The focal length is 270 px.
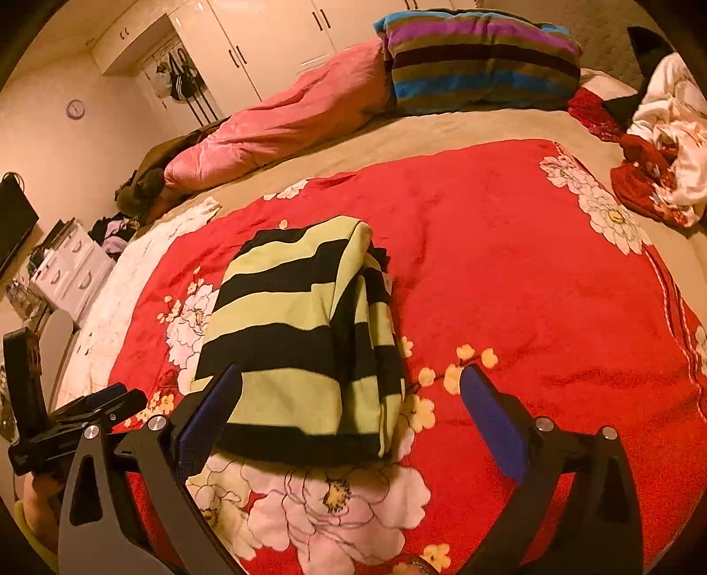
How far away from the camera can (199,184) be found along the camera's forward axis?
80.5 centimetres

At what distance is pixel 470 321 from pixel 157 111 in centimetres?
382.4

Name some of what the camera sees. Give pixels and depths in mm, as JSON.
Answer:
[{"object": "garment", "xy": [288, 336], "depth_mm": 197}]

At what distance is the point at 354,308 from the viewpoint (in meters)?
0.21

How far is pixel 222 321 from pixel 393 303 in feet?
0.56

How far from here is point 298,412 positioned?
0.16m

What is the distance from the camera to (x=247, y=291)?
0.26 meters

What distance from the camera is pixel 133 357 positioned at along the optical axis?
0.37 metres

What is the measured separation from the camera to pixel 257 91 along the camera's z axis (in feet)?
6.16

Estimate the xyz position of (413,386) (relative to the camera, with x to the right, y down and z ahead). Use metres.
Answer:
(0.050, 0.076, 0.205)

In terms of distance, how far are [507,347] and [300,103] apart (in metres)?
0.77

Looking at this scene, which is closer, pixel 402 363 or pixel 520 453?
pixel 520 453

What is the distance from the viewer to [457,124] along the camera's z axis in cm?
52.7

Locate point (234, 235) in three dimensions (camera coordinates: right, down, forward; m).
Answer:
(-0.214, -0.103, 0.459)

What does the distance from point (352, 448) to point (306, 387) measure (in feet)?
0.17

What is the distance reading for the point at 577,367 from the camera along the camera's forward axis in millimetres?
153

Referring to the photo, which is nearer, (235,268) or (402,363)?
(402,363)

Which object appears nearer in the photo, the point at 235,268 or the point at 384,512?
the point at 384,512
